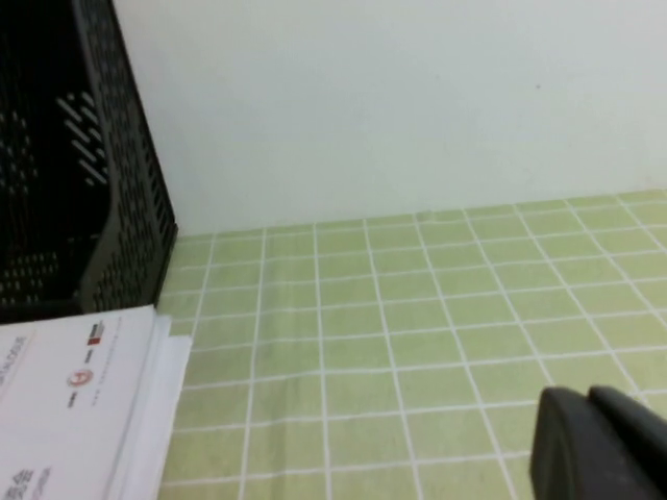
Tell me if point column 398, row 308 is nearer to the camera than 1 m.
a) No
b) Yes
b
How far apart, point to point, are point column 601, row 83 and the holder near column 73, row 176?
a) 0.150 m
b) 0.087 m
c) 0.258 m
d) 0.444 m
d
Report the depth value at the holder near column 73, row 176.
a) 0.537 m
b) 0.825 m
a
